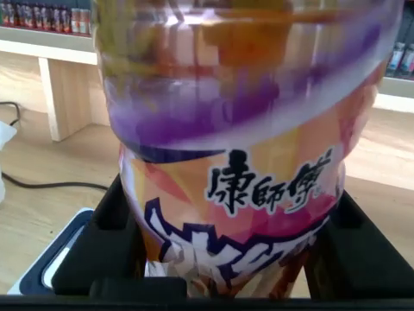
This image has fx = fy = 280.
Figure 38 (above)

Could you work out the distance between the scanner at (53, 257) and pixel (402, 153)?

Measured in 3D, the distance from the scanner at (53, 257) to pixel (402, 153) is 46.3 cm.

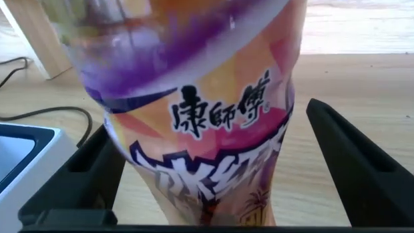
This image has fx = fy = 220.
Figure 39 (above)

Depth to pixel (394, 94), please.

In camera coordinates, pixel (394, 94) has a depth of 21.6 cm.

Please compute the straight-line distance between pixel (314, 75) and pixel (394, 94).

Pixel (394, 94) lies at a distance from pixel (314, 75) of about 8.2 cm.

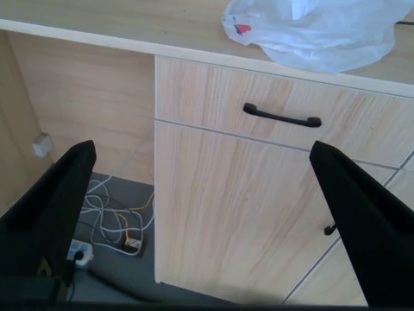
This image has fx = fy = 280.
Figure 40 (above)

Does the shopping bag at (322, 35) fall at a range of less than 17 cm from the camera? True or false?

false

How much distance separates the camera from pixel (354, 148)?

From the lens, pixel (354, 148) is about 49.7 cm away.

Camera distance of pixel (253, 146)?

In this image, the depth of pixel (253, 146) is roughly 52.9 cm.

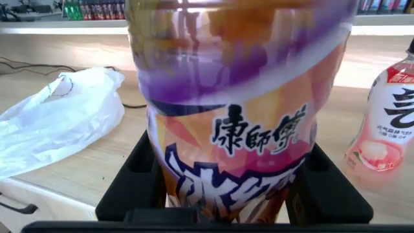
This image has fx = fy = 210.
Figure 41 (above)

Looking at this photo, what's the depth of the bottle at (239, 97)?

From the viewpoint of this photo, the bottle at (239, 97) is 5.5 cm away.

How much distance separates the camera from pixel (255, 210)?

Seen from the camera, pixel (255, 210) lies at a depth of 8.0 cm.

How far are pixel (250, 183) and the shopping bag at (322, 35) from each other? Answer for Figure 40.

Measured in 3D, the distance from pixel (250, 183) to the shopping bag at (322, 35) is 30.8 cm.

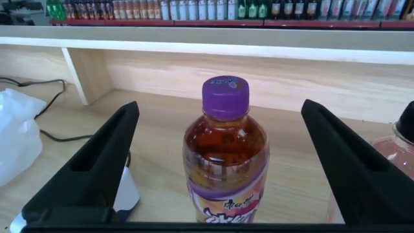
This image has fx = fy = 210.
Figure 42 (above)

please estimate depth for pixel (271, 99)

Pixel (271, 99) appears at a camera distance of 43.6 cm.

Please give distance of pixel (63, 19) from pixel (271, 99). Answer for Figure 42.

The real-world distance between pixel (63, 19) and pixel (271, 99) is approximately 249.0 cm.

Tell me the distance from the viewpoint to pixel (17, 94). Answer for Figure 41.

The distance between the lens and pixel (17, 94) is 62.6 cm.

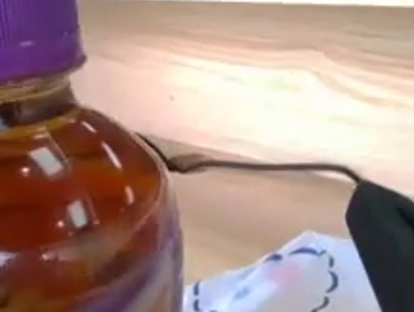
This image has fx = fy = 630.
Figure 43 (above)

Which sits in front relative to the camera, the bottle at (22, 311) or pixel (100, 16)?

Between the bottle at (22, 311) and pixel (100, 16), the one that comes first in depth is the bottle at (22, 311).

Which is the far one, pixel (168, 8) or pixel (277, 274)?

Depth comparison of pixel (168, 8) and pixel (277, 274): the farther is pixel (168, 8).

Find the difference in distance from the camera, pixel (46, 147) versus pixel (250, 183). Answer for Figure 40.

The camera's distance to pixel (46, 147) is greater than its distance to pixel (250, 183) by 65.7 cm.

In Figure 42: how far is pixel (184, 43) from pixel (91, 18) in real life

The actual distance between pixel (91, 18) and pixel (184, 43) is close to 226.7 cm.

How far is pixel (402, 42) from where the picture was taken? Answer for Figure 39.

From where the picture was taken, pixel (402, 42) is about 28.7 cm away.

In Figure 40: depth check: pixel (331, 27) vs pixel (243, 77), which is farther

When pixel (331, 27) and pixel (243, 77) are compared by camera distance, the farther is pixel (243, 77).

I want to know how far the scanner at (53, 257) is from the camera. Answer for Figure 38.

Relative to the camera, the scanner at (53, 257) sits at a depth of 20.1 cm.

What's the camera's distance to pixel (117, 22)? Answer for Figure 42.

The distance between the lens and pixel (117, 22) is 202.8 cm.

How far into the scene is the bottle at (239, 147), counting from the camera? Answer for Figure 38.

The z-distance from the camera to the bottle at (239, 147) is 5.7 cm.

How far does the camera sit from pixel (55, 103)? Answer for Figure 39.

Looking through the camera, pixel (55, 103) is about 34.2 cm away.

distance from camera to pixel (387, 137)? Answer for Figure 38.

From the lens, pixel (387, 137) is about 41.7 cm away.

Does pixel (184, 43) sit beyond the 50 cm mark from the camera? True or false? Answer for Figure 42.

false

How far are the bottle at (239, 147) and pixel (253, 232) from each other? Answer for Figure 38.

The Euclidean distance from the bottle at (239, 147) to pixel (253, 232) measures 2.3 cm.

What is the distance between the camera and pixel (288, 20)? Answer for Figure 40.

The camera sees pixel (288, 20) at a depth of 34.7 cm.

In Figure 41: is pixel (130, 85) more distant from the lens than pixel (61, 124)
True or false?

true

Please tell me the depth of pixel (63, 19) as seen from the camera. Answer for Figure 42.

Pixel (63, 19) is at a depth of 212.0 cm.

